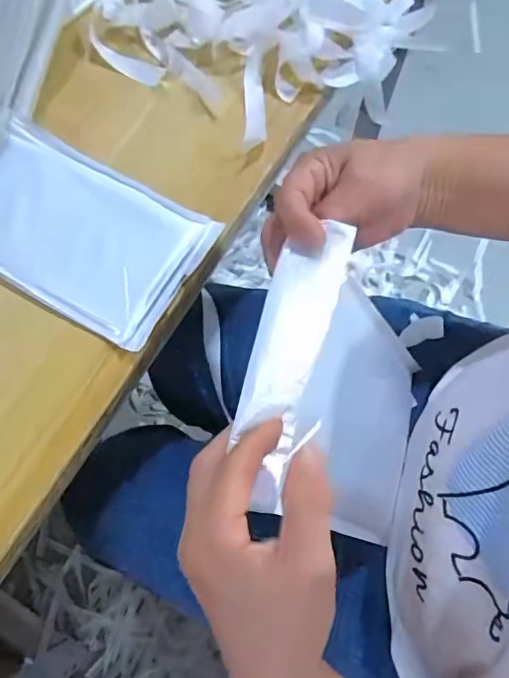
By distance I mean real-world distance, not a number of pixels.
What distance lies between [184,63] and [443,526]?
0.44 meters

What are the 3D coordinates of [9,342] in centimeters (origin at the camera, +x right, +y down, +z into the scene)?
(-19.5, 0.5, 37.9)

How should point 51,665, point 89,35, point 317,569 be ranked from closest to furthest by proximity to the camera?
point 317,569
point 89,35
point 51,665

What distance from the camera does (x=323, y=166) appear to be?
1.028 ft

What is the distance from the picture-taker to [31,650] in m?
0.83

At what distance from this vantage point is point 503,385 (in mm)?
292

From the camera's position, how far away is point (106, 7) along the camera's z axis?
0.48m

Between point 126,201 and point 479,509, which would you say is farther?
point 126,201

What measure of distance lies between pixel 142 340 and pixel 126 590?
838 mm

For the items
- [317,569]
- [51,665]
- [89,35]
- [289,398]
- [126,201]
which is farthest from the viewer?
[51,665]

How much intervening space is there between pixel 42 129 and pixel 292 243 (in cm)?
28.2

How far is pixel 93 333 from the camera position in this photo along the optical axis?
385 mm

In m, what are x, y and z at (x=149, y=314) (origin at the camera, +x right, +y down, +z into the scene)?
(-0.084, -0.017, 0.382)

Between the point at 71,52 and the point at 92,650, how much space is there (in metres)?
1.00

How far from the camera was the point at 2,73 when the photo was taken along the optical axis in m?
0.44

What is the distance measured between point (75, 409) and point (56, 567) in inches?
29.92

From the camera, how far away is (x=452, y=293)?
1.13 metres

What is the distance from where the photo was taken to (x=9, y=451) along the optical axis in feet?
1.18

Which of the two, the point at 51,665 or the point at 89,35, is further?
the point at 51,665

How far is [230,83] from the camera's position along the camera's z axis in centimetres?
45.8

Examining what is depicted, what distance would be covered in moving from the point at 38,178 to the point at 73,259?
8.0cm

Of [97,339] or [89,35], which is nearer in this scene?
[97,339]

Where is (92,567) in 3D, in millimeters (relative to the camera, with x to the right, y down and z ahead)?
(-353, 499, 969)
